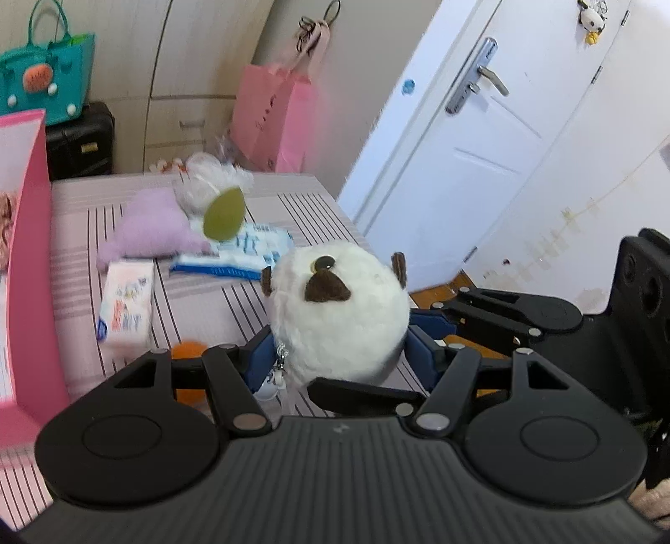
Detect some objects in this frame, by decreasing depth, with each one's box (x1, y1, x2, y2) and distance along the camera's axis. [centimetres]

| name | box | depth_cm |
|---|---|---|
| pink tote bag | [230, 21, 330, 173] | 74.3 |
| blue white wipes packet | [170, 218, 294, 280] | 31.0 |
| white plastic bag | [175, 152, 253, 216] | 29.7 |
| green plastic leaf | [203, 187, 246, 241] | 28.9 |
| purple star plush | [97, 188, 211, 271] | 24.9 |
| white tissue pack | [97, 260, 155, 357] | 19.1 |

